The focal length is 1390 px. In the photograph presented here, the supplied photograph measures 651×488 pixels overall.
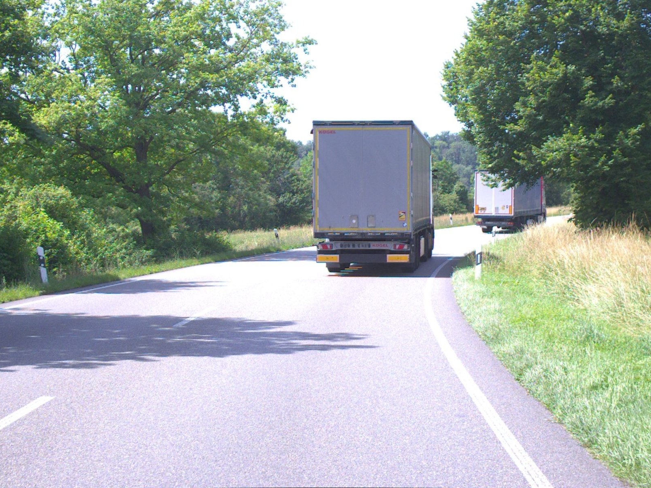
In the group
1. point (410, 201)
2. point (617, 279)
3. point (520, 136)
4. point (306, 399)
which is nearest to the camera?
point (306, 399)

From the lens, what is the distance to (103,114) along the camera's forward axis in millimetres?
51666

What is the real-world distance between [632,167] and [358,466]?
37114 millimetres

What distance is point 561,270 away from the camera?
30504mm

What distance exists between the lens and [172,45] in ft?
159

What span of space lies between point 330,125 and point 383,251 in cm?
452

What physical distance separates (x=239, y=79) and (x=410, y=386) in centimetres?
3616

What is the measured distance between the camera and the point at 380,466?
880 centimetres

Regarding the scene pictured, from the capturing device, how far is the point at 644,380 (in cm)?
1160

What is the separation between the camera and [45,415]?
10.8 metres

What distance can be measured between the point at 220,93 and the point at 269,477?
1716 inches

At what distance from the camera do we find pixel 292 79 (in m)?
53.9

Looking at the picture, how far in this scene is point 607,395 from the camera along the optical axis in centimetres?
1090

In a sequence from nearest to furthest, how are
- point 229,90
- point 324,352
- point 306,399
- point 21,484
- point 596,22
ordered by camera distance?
1. point 21,484
2. point 306,399
3. point 324,352
4. point 596,22
5. point 229,90

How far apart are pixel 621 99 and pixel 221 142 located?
15956 millimetres

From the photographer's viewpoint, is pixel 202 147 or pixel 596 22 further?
pixel 202 147

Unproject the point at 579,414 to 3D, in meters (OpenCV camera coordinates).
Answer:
(1.89, 1.27, 10.41)

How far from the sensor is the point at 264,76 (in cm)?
5334

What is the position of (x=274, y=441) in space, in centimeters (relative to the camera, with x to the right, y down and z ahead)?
(-35, 136, 966)

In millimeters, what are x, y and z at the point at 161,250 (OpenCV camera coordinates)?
(-5279, 210, 44964)

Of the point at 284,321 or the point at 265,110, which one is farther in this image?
the point at 265,110

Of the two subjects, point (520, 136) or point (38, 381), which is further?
point (520, 136)

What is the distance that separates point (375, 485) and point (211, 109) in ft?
157
